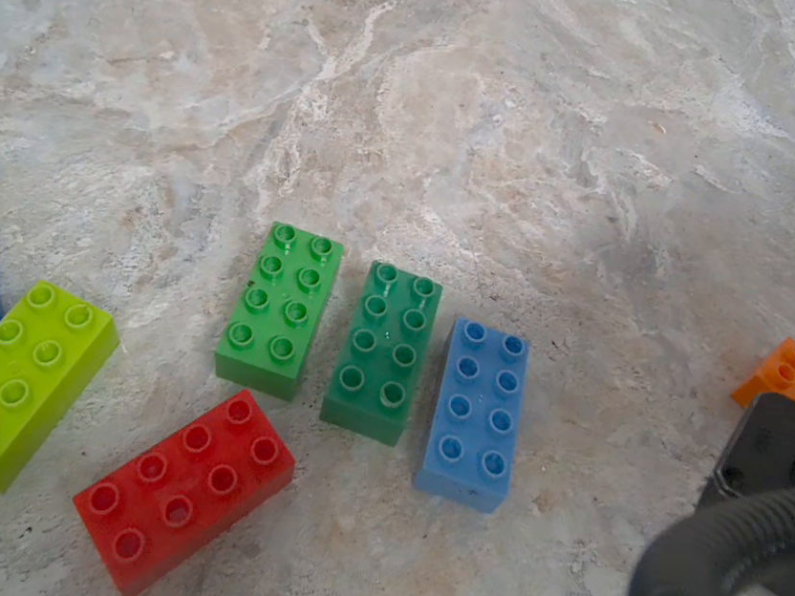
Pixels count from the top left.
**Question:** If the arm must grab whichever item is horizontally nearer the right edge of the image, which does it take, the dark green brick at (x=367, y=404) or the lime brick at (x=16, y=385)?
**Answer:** the dark green brick

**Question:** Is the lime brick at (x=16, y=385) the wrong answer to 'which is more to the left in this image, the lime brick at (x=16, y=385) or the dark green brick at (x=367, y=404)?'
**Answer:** no

